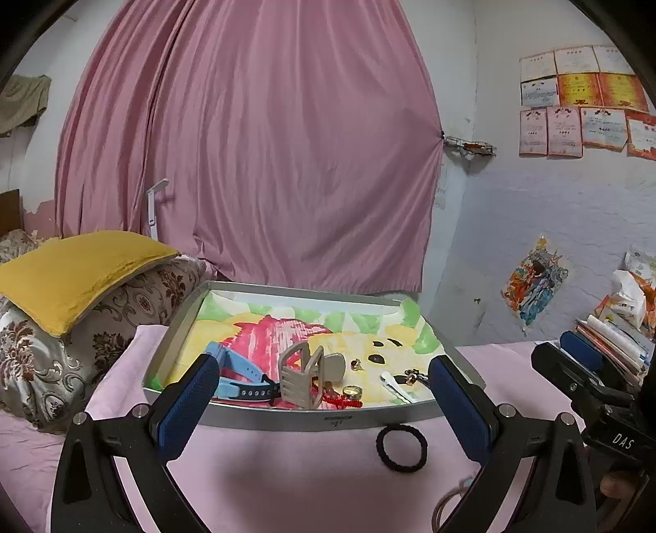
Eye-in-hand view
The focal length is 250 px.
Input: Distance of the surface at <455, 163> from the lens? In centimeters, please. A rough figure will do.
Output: About 126 centimeters.
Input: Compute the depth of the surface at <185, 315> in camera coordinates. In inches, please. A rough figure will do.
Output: The camera is 11 inches from the surface at <185, 315>.
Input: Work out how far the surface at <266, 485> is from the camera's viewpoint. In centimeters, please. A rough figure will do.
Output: The depth is 14 centimeters.
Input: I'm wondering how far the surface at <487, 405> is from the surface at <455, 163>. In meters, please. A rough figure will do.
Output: Roughly 1.61 meters in a straight line.
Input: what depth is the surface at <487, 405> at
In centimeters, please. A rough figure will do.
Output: About 6 centimeters from the camera.
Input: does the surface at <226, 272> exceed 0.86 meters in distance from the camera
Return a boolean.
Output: true
